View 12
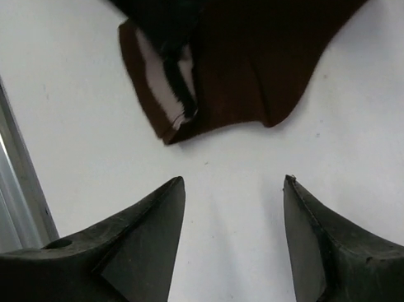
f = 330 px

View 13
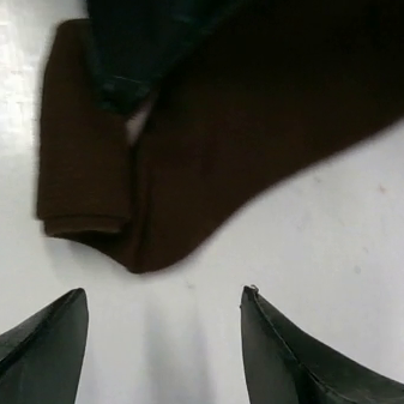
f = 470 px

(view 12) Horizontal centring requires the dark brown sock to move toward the left.
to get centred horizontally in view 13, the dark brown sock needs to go left.
